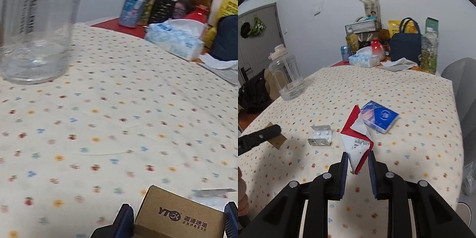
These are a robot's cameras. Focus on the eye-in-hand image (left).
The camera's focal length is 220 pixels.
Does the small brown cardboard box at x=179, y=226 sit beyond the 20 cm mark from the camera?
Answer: no
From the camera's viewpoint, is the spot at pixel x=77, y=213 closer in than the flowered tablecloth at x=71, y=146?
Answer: yes
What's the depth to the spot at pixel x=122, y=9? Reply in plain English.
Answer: From where the picture was taken, the spot at pixel x=122, y=9 is about 64.2 cm away.
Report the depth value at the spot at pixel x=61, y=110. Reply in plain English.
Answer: The distance between the lens and the spot at pixel x=61, y=110 is 26.7 cm.
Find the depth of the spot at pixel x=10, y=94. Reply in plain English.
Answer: The camera is separated from the spot at pixel x=10, y=94 by 27.3 cm.
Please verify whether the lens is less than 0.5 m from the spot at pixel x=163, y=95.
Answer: yes
